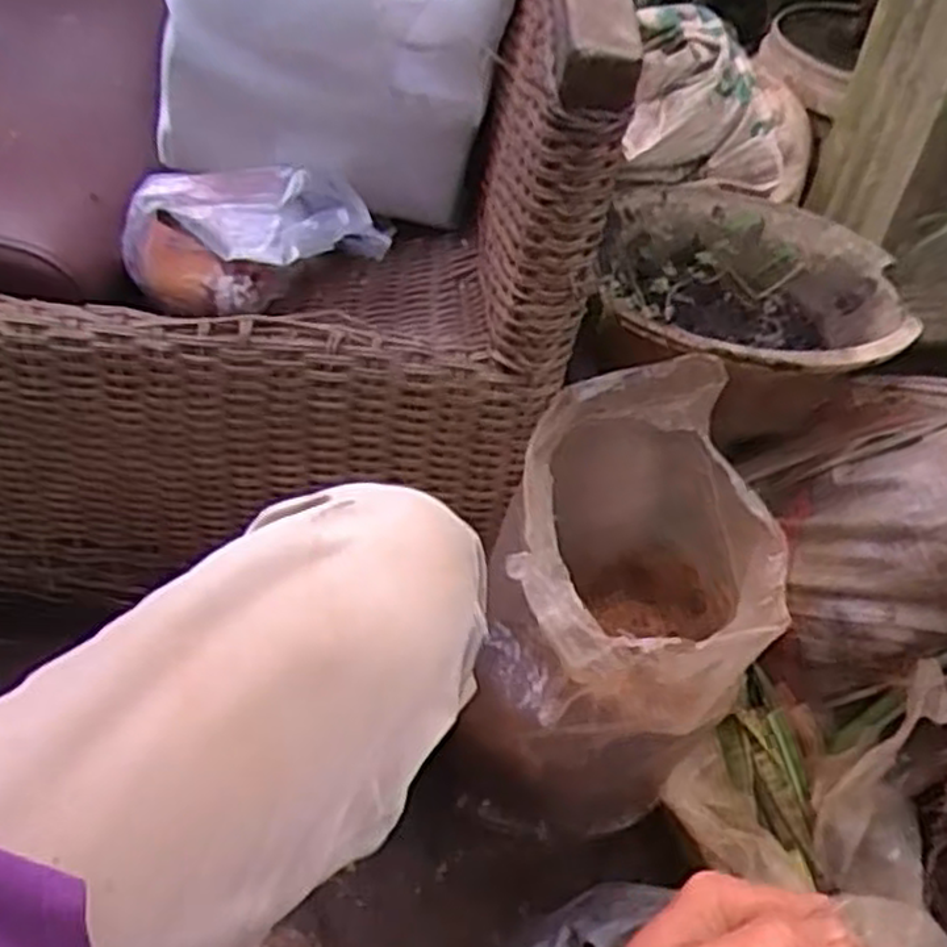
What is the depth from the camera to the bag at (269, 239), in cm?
75.3
